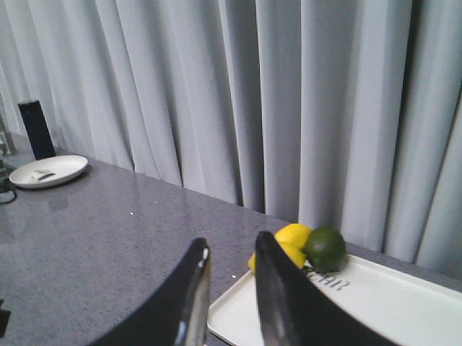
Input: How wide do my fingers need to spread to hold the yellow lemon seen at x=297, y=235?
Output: 50 millimeters
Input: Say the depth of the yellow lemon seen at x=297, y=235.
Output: 609 millimeters
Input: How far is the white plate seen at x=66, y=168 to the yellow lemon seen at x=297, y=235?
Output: 813 millimeters
